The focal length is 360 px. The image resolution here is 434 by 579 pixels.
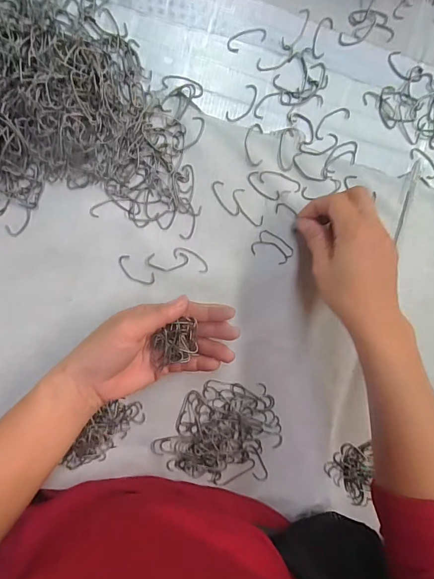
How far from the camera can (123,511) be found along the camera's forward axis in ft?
1.000

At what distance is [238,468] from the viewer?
381 mm

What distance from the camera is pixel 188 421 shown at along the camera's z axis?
36.7 centimetres

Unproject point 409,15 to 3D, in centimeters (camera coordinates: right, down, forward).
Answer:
(17.9, -25.4, 33.2)

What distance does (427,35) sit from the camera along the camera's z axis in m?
0.335

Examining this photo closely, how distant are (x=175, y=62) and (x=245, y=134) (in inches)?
3.42

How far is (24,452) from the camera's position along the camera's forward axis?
278mm

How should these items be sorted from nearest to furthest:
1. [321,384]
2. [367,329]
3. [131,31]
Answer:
[367,329], [131,31], [321,384]

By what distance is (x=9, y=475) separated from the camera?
272 mm

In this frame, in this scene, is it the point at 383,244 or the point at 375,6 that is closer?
the point at 383,244

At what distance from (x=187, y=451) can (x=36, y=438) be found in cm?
14.8

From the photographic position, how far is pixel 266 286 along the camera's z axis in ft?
1.168

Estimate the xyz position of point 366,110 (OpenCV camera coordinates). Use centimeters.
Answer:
(14.2, -16.9, 34.1)

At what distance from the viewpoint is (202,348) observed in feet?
1.052

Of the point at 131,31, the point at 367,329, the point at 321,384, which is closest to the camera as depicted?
the point at 367,329

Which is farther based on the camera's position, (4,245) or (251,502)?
(251,502)

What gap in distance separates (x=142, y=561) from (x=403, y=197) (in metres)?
0.370

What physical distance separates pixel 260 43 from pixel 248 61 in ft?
0.063

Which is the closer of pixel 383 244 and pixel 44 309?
pixel 383 244

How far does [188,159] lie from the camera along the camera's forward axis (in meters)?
0.332

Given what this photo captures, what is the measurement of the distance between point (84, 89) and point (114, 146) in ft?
0.165

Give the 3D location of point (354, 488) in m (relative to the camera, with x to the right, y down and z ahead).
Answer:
(0.148, 0.214, 0.400)

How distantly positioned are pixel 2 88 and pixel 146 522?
1.194 feet
